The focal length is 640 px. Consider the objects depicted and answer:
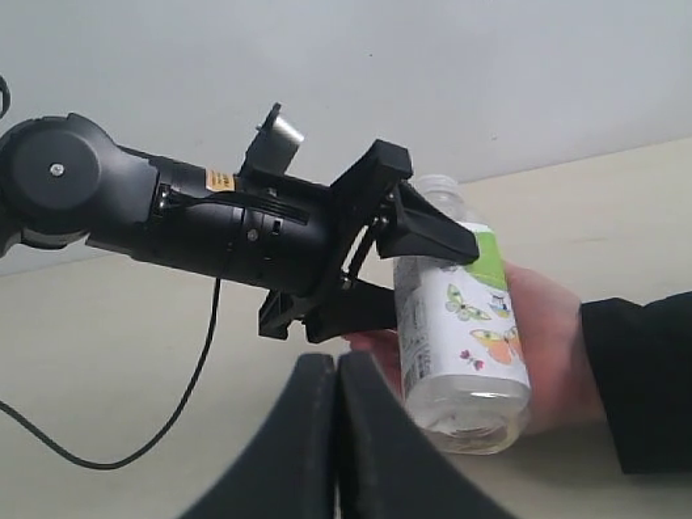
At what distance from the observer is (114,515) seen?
49.3cm

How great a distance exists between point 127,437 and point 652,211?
0.486m

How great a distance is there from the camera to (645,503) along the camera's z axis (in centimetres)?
36.5

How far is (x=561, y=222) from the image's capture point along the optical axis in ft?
1.940

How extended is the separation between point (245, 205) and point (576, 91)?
16.30 inches

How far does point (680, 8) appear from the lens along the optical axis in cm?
55.8

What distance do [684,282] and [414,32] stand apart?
323 mm

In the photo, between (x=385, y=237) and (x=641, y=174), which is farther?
(x=641, y=174)

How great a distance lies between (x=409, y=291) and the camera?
35.9 centimetres

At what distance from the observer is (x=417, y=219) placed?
1.149 ft

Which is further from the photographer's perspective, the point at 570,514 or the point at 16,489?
the point at 16,489

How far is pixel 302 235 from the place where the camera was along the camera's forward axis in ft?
1.150

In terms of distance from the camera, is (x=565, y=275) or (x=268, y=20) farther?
(x=268, y=20)

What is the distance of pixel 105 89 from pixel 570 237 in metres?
0.524

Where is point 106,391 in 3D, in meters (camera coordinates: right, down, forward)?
(-0.230, 0.126, 0.628)

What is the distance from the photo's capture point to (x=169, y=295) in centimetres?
73.7

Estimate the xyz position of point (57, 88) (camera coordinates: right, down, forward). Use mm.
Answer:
(-336, -199, 737)
